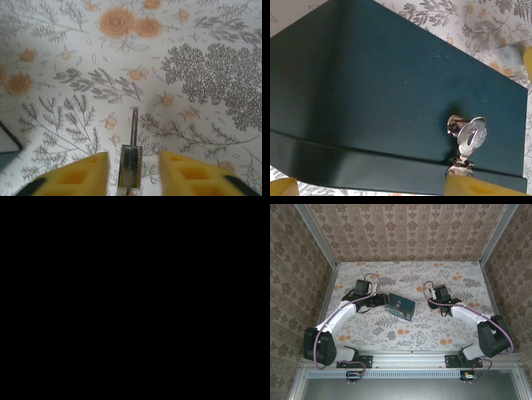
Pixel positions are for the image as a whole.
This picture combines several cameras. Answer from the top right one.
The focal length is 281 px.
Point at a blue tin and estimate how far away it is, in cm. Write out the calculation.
Location: (371, 79)
Edge pixels: (379, 190), (391, 10)
Span in pixels = √((391 − 379)² + (190 − 10)²) = 180 px
True span ≈ 7.8 cm
Depth = focal length × true span ÷ span in pixels = 281 × 7.8 ÷ 180 = 12.2 cm
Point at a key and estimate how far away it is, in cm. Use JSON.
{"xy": [471, 135], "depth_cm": 14.5}
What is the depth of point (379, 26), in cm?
12.1
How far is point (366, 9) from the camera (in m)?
0.117
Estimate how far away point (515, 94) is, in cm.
19.0
